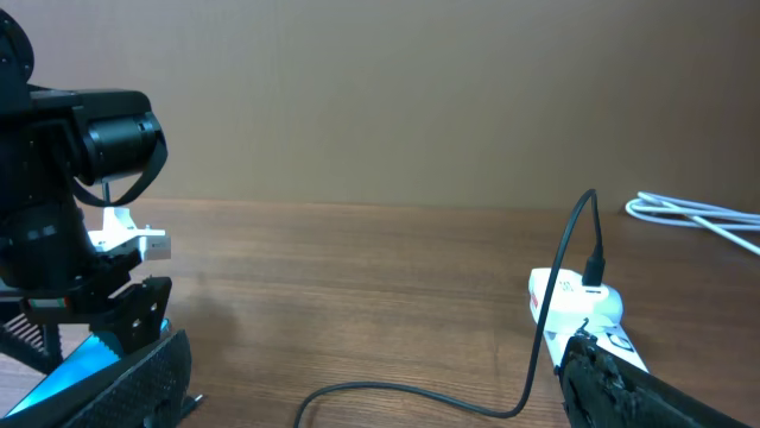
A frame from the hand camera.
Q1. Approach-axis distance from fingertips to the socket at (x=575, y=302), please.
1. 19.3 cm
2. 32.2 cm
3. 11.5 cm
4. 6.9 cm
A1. 1

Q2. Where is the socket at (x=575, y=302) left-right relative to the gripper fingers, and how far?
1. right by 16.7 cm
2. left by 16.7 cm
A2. 1

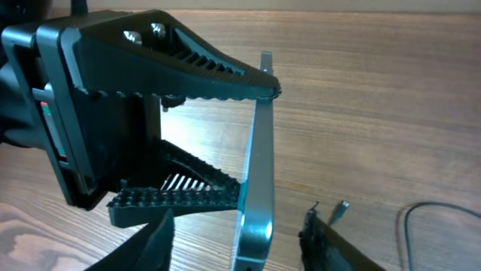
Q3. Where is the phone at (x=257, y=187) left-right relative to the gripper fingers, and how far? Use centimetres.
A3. Right by 0.6 cm

